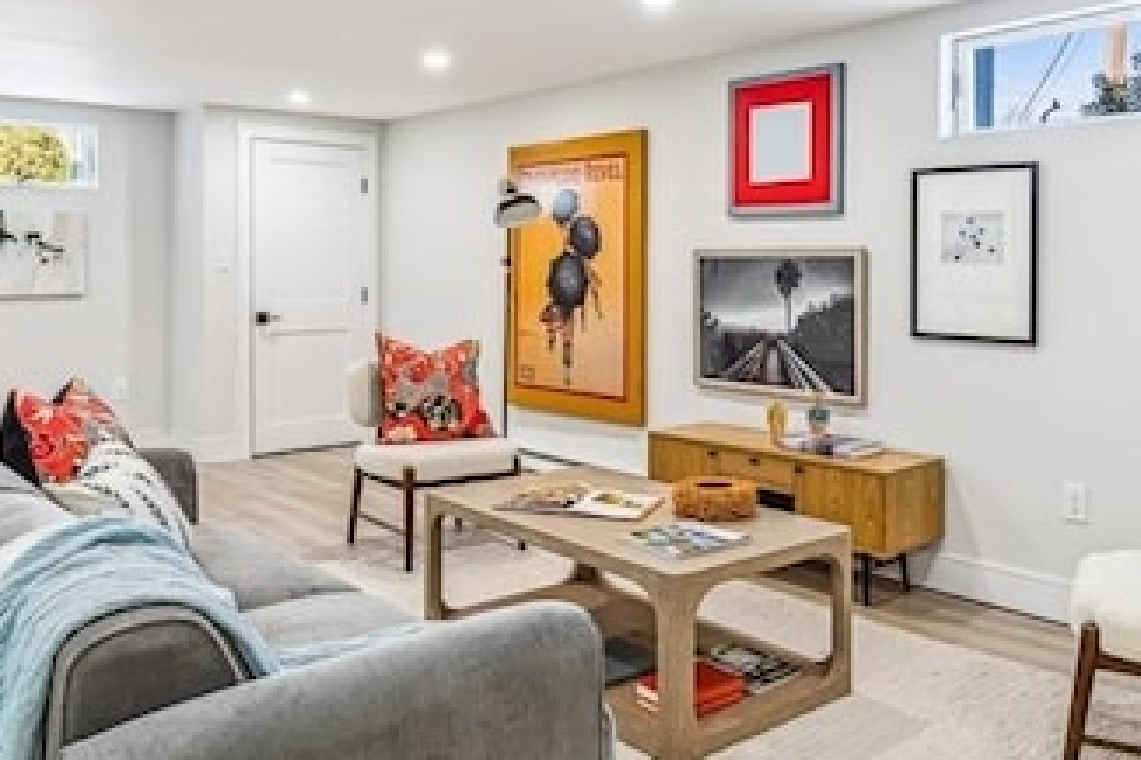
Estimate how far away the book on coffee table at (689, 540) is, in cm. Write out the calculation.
Endpoints: (631, 538), (747, 538)
Actual size ~ 32.1 cm
Apparent size = 747 - 631 = 116 px
Focal length ~ 1060 px
Depth = focal length * actual size / apparent size = 1060 * 32.1 / 116 = 293.3 cm
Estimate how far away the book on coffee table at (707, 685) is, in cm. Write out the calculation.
Endpoints: (638, 702), (744, 680)
Actual size ~ 29.3 cm
Apparent size = sqrt((744 - 638)**2 + (702 - 680)**2) = 108 px
Depth = focal length * actual size / apparent size = 1060 * 29.3 / 108 = 287.6 cm
